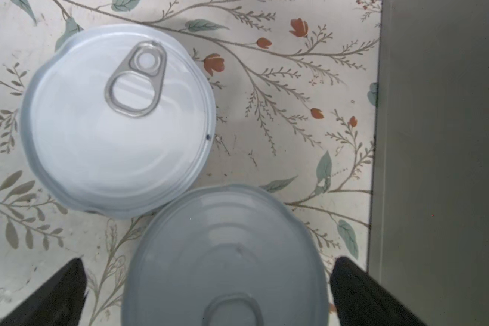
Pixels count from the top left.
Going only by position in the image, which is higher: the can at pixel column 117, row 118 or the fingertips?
the can at pixel column 117, row 118
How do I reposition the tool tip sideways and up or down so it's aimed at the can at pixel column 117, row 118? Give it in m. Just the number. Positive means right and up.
(-0.035, 0.046)
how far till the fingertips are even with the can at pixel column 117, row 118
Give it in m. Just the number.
0.031
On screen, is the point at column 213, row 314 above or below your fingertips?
below
